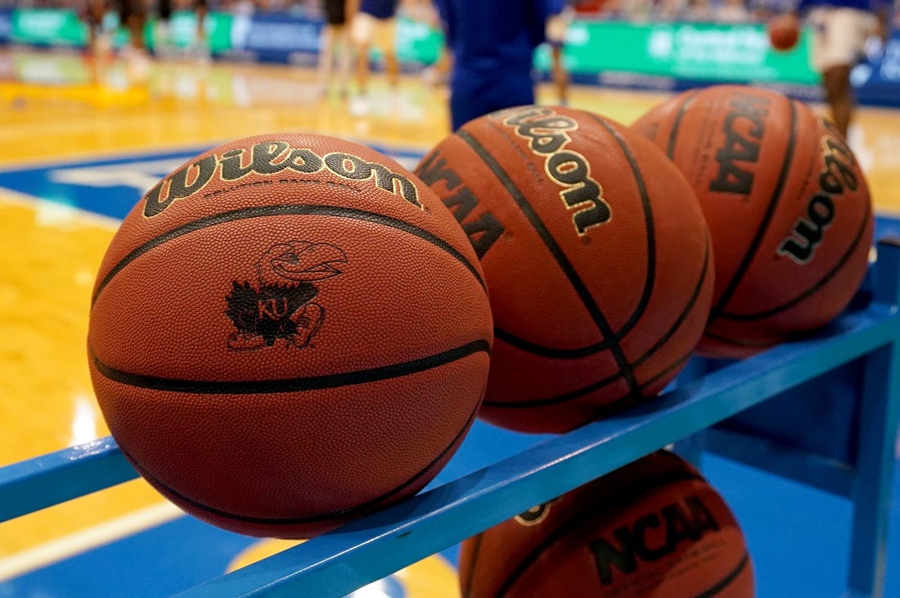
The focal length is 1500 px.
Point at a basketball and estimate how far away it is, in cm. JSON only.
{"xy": [289, 335], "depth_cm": 85.9}
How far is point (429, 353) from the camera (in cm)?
88.4
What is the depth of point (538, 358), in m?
0.975
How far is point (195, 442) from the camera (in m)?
0.866
